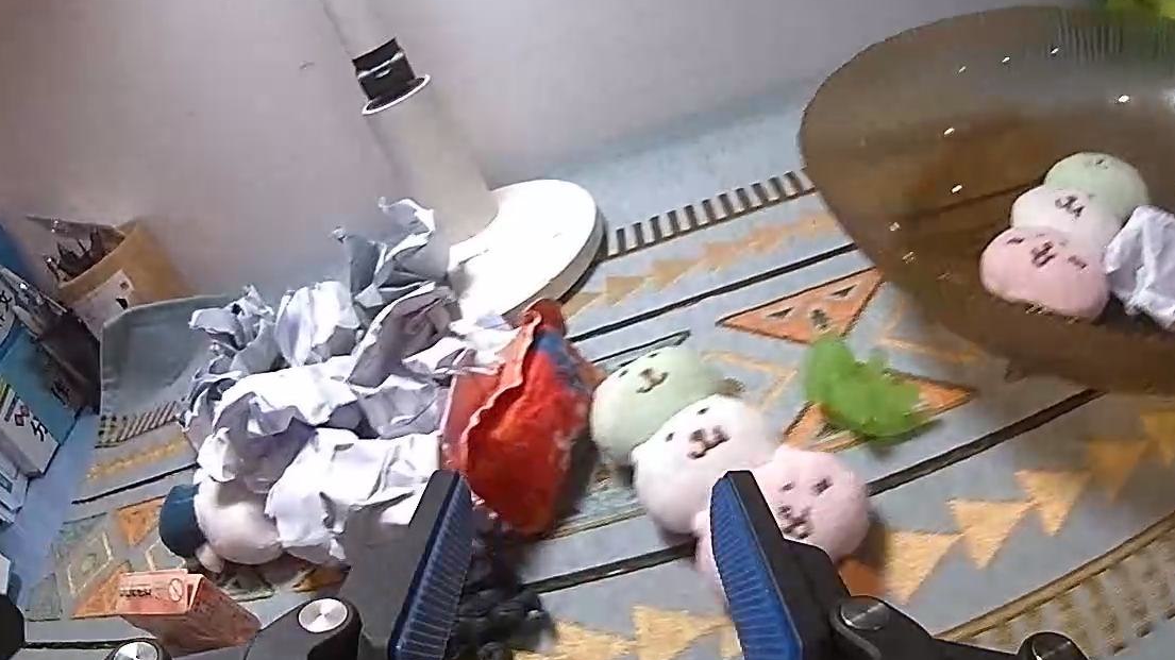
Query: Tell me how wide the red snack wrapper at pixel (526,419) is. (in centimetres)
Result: 5.1 centimetres
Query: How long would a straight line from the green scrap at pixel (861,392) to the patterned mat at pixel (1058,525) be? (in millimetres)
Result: 84 millimetres
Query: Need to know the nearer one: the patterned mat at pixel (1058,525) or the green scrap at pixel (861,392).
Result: the patterned mat
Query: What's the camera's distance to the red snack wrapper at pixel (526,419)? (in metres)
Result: 0.227 metres
